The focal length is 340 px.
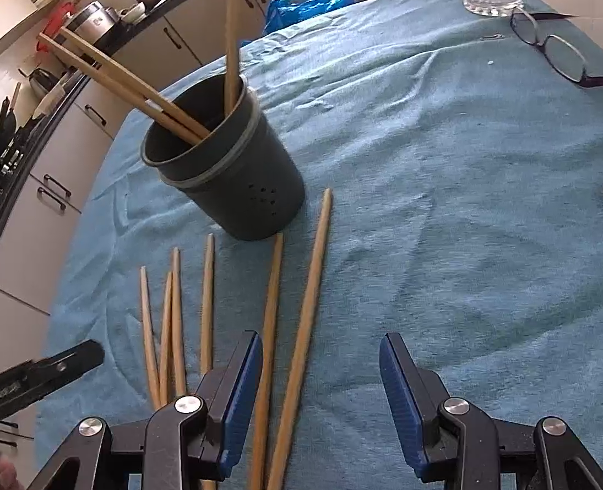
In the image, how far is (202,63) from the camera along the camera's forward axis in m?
1.329

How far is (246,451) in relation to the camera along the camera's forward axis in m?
0.177

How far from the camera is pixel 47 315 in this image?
2.640 feet

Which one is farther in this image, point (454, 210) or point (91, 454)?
point (454, 210)

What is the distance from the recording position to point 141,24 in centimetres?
111.3

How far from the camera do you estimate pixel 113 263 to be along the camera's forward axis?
12.93 inches

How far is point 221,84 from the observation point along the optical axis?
0.207 meters

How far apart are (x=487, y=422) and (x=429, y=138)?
0.214 m

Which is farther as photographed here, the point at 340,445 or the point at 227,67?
the point at 227,67

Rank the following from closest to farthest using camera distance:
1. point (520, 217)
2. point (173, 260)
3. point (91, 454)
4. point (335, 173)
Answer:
point (91, 454) < point (520, 217) < point (335, 173) < point (173, 260)

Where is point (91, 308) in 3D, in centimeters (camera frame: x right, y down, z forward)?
(-22.9, 6.7, 31.3)

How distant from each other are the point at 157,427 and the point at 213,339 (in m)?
0.163

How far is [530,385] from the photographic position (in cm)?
13.1

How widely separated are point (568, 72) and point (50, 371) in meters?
0.450

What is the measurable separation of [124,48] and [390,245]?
1.588 m

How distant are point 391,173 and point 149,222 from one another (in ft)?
0.808

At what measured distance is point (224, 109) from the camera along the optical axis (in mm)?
220

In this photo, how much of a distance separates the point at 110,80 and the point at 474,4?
39.4 cm

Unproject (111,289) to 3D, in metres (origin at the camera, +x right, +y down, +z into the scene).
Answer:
(-0.197, 0.045, 0.309)

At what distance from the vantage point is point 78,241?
0.398 meters

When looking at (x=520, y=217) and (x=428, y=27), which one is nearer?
(x=520, y=217)

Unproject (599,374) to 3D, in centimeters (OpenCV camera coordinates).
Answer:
(15.1, 6.6, 11.3)

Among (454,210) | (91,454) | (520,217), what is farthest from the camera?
(454,210)
